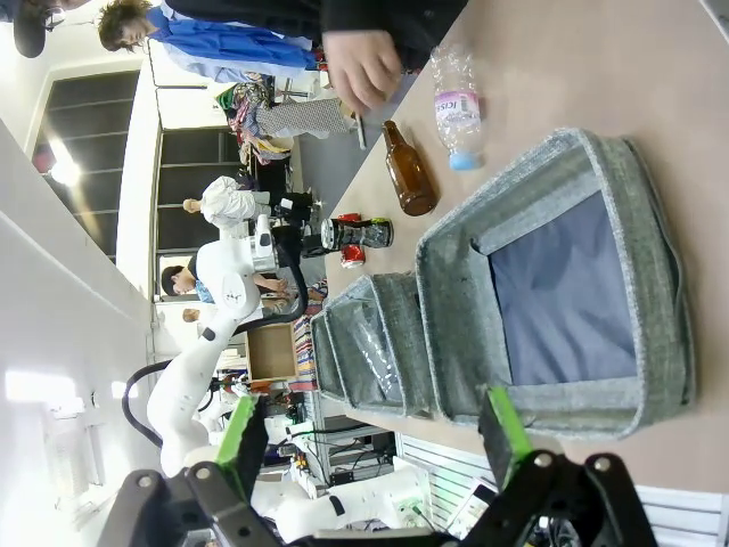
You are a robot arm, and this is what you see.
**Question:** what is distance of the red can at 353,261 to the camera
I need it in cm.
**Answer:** 97.4cm.

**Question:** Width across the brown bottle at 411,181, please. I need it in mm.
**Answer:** 50mm.

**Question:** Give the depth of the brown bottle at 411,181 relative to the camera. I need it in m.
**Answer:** 0.601m.

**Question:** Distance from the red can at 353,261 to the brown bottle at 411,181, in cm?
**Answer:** 39.9cm.

